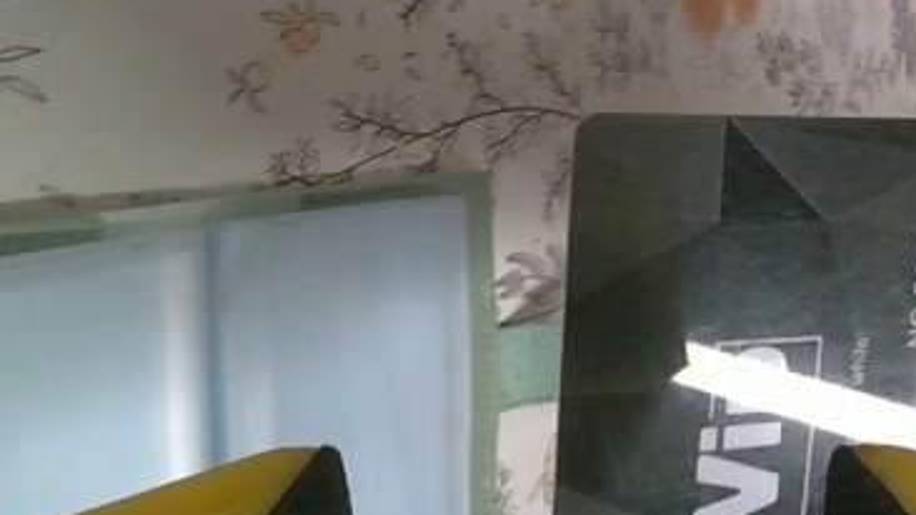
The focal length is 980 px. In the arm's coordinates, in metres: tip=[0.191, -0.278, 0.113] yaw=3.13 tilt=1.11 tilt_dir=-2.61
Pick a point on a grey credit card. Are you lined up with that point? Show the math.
Grey credit card: at (764, 281)
Where the gripper would land if lowered straight down: (31, 385)
Gap right in the image ≈ 0.032 m
Gap up in the image ≈ 0.017 m
Image right, in the arm's axes = (cos(yaw), sin(yaw)) = (cos(3.13), sin(3.13)) = (-1.000, 0.012)
Image up, in the arm's axes = (-sin(yaw), cos(yaw)) = (-0.012, -1.000)
Move = gap right · image right + gap up · image up = 0.032 · (-1.000, 0.012) + 0.017 · (-0.012, -1.000) = (-0.032, -0.017) m
Target = tip + move = (0.191, -0.278) + (-0.032, -0.017) = (0.159, -0.295) m
Length of the move = √((-0.032)² + (-0.017)²) = 0.036 m
Lined up (within 0.02 m)? 0.036 ≥ 0.02, so no
